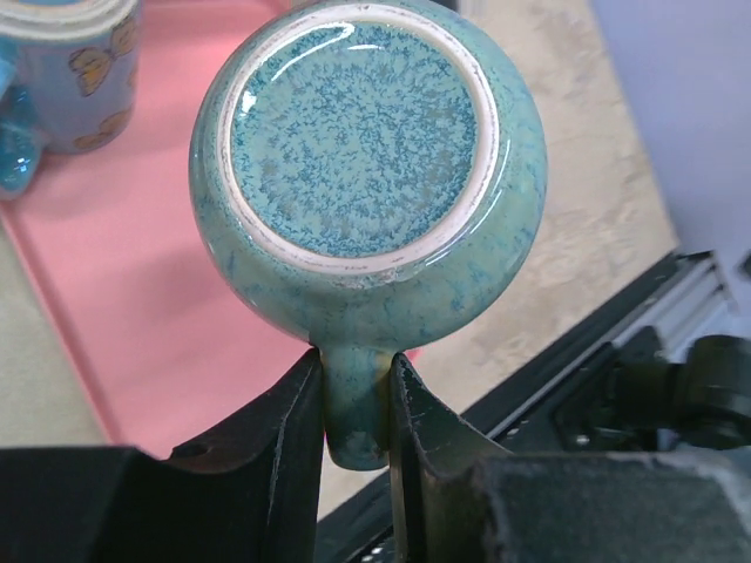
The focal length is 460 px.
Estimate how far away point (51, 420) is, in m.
0.241
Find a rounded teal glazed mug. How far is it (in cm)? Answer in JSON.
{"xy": [369, 161], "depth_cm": 10.6}
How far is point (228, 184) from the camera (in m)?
0.108
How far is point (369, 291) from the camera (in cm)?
10.5
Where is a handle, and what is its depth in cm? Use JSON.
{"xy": [356, 370], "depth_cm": 11.8}
